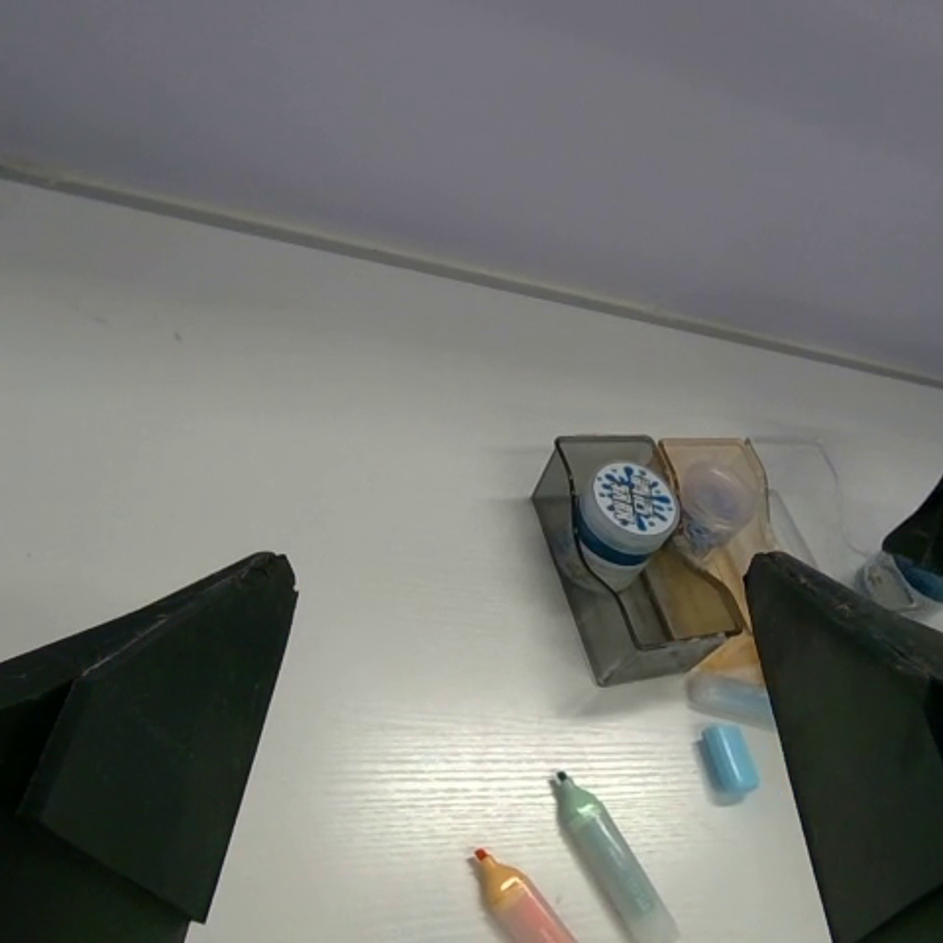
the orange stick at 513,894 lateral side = Left
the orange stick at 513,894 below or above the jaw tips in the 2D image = Below
